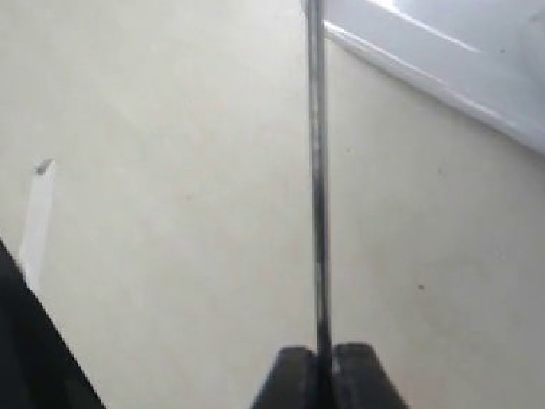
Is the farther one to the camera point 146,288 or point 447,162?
point 146,288

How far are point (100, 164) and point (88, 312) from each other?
70mm

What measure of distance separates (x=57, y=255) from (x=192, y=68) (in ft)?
0.384

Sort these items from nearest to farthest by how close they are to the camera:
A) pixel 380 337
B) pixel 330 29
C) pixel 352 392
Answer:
pixel 352 392, pixel 380 337, pixel 330 29

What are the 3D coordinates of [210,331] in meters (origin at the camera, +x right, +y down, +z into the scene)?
(-0.025, 0.051, 0.285)

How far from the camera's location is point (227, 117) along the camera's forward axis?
298 millimetres

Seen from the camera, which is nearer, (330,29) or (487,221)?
(487,221)

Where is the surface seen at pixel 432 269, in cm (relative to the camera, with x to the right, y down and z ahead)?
(5.2, 2.1, 22.7)

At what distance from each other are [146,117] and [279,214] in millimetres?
95

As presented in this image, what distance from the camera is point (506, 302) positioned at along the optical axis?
0.688ft

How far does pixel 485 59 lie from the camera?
0.226 meters

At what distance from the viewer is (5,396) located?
37.7cm

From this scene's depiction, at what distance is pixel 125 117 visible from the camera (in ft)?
1.119

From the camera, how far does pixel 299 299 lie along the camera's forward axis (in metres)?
0.259

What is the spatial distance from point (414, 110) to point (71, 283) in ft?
0.628

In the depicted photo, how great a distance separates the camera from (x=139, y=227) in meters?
0.322

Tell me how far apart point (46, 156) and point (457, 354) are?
0.245m

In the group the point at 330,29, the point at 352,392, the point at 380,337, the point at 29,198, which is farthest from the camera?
the point at 29,198

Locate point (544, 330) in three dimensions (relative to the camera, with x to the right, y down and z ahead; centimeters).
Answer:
(7.8, 3.6, 20.1)

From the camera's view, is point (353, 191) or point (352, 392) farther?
point (353, 191)

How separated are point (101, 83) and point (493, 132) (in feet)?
0.682

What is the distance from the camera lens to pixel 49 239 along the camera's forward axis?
14.30 inches

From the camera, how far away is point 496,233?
0.215 meters
